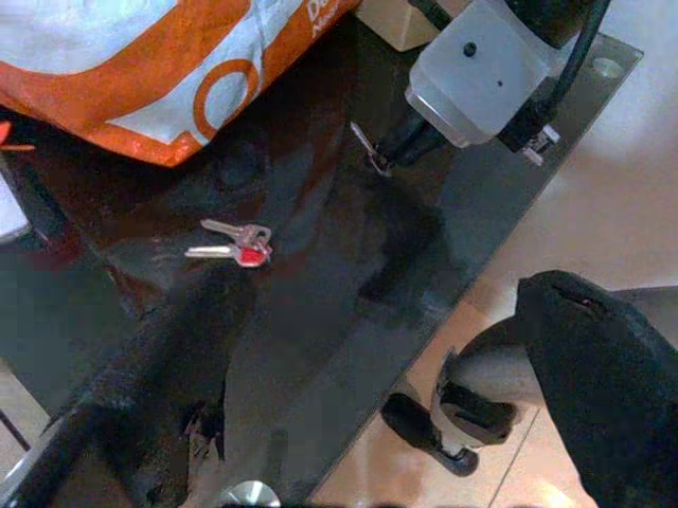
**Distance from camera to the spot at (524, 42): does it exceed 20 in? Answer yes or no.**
No

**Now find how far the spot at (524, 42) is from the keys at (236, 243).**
roughly 6.7 in

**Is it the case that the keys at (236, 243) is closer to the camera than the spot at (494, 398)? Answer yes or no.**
Yes

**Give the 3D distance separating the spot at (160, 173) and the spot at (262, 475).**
Somewhere around 7.3 in.

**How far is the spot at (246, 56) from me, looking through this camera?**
Estimated at 10.7 in.

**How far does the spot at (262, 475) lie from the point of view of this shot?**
I'd estimate 7.5 in.

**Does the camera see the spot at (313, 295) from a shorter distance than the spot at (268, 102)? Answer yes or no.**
Yes

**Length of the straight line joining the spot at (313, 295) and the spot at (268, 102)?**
My estimate is 6.0 in.

